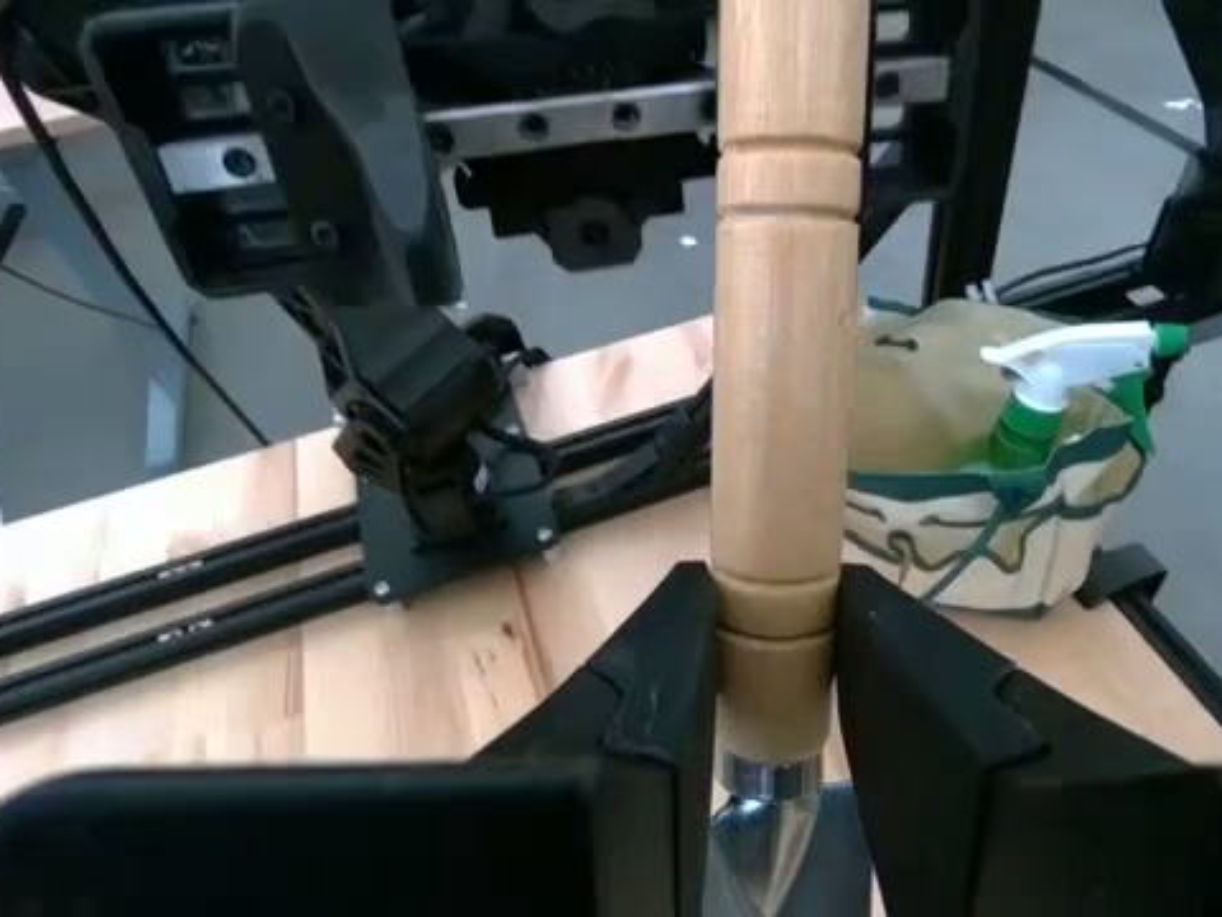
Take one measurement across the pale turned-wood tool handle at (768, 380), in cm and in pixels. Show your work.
Actual size: about 1.6 cm
Opposite edges: (715, 380), (850, 382)
Size in the image = sqrt((850 - 715)^2 + (382 - 380)^2) = 135 px
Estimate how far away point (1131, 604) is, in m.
0.494
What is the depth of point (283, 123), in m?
0.155
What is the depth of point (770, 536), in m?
0.098
